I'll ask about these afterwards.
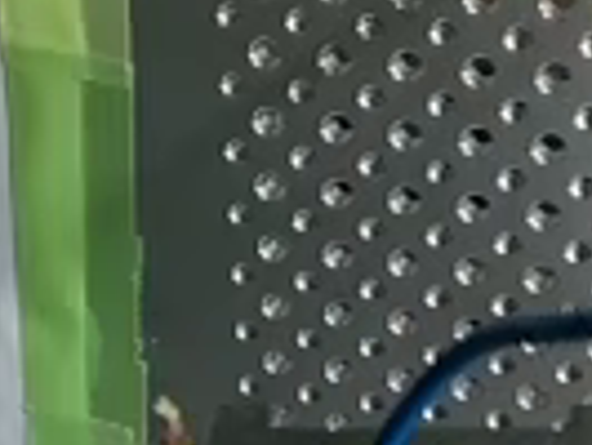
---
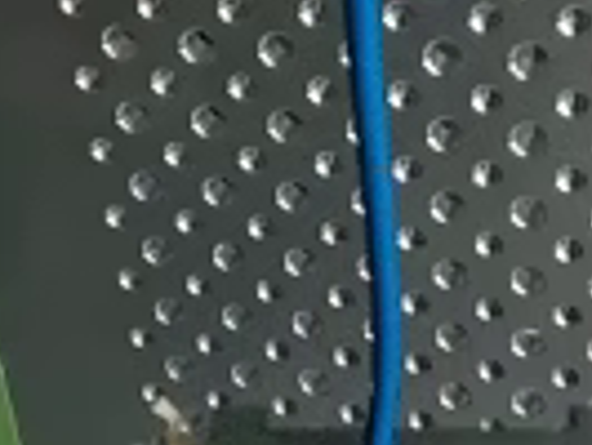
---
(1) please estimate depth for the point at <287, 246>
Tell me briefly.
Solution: Close to 0.351 m.
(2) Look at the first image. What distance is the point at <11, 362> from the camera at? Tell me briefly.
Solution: I'd estimate 0.449 m.
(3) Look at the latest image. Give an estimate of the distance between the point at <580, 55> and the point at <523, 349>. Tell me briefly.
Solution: Estimated: 0.086 m.
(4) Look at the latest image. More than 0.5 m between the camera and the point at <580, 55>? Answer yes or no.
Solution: No
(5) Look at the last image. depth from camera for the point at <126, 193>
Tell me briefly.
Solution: It's about 0.356 m away.
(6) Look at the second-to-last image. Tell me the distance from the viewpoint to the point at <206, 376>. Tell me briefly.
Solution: I'd say 0.426 m.
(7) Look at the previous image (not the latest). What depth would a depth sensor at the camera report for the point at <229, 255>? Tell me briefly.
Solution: It's about 0.405 m away.
